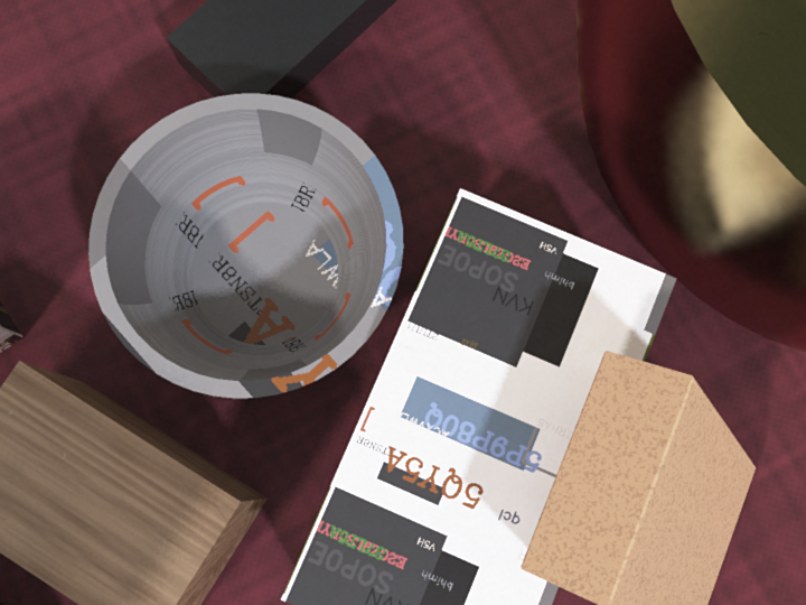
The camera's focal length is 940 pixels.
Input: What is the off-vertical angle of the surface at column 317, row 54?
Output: 1 degree
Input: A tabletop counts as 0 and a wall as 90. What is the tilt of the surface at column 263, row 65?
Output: 0 degrees
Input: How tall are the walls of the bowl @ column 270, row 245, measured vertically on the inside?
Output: 3.7 cm
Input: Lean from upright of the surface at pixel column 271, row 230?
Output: 90 degrees
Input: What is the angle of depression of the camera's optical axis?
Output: 79 degrees
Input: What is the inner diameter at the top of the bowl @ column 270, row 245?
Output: 7.2 cm
